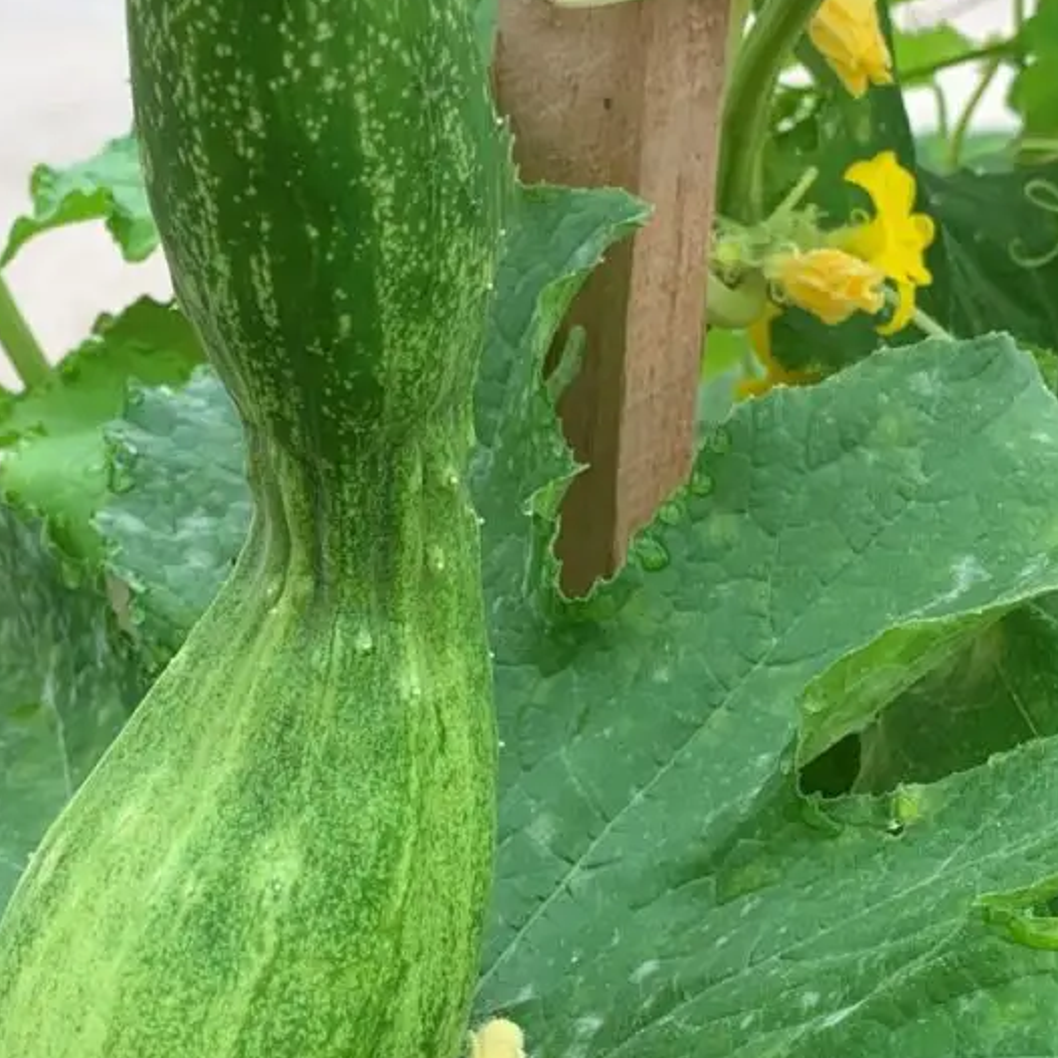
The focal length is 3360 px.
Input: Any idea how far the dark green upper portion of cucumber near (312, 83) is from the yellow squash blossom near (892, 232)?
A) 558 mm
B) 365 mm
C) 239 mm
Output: C) 239 mm
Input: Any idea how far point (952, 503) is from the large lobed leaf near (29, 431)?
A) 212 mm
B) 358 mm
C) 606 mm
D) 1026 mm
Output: A) 212 mm
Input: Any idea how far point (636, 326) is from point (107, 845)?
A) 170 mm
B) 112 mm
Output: A) 170 mm
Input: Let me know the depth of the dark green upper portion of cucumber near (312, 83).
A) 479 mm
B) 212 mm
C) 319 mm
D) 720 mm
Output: A) 479 mm
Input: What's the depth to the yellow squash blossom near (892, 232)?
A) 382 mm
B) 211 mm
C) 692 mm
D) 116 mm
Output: C) 692 mm
